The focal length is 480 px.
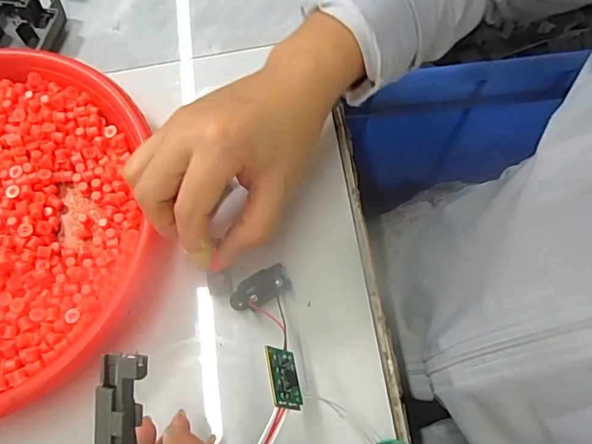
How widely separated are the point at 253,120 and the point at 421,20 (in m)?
0.14

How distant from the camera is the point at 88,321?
0.835ft

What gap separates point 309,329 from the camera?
27.5 centimetres

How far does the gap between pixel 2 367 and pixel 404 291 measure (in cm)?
29.6

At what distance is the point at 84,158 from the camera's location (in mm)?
310

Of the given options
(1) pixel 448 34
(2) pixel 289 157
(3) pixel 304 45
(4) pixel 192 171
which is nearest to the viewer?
(4) pixel 192 171

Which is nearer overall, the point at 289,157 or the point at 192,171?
the point at 192,171

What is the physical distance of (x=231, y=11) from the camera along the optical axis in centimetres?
38.0

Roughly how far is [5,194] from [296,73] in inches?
7.87

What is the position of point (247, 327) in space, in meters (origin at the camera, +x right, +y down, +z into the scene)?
(-0.030, 0.063, 0.274)

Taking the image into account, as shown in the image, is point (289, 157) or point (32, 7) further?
point (32, 7)

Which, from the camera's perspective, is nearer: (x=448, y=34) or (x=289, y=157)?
(x=289, y=157)

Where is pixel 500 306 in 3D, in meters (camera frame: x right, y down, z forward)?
(0.088, 0.038, 0.223)

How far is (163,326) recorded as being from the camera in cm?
27.3

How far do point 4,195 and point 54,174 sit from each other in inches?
1.34

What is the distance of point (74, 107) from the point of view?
32.2 centimetres

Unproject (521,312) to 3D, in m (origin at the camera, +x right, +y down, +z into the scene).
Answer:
(0.094, 0.040, 0.216)

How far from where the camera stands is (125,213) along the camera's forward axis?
29.7 centimetres

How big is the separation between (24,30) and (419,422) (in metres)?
0.42

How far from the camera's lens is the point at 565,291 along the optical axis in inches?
8.14

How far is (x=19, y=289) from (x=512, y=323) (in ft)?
0.87

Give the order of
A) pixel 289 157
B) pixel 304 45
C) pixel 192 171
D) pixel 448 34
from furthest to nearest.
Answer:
pixel 448 34, pixel 304 45, pixel 289 157, pixel 192 171

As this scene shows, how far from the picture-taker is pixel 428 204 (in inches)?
19.33
